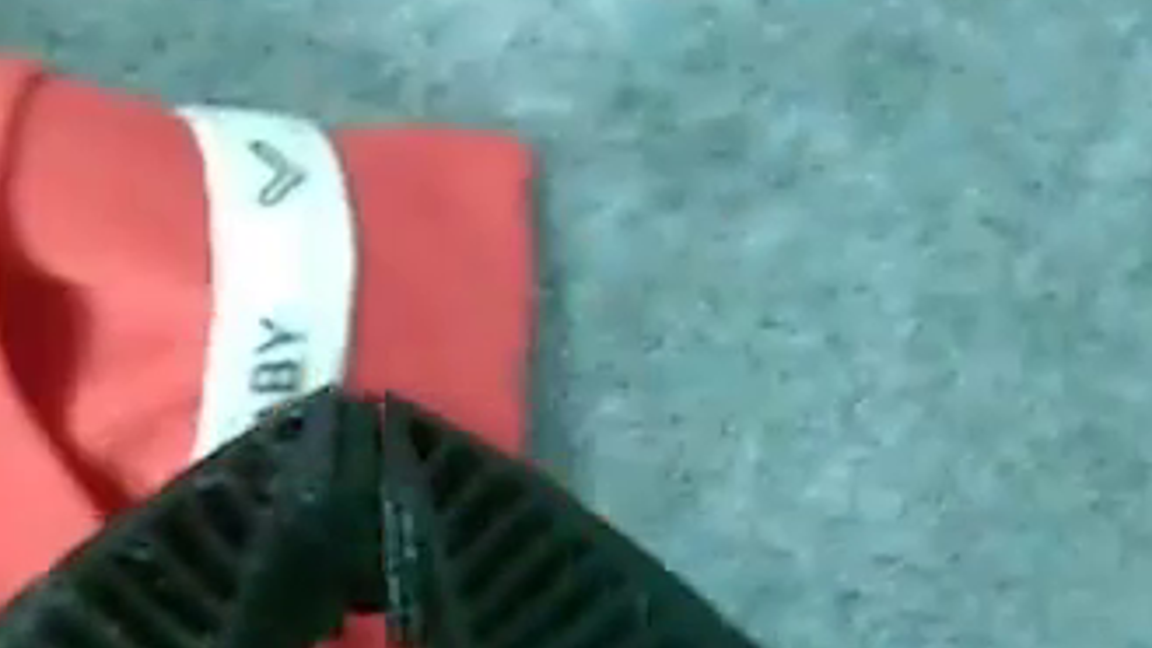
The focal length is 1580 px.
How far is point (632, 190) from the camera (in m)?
0.13
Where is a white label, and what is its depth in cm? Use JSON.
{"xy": [271, 295], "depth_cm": 12.7}
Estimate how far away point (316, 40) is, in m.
0.13
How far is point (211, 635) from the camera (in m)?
0.10
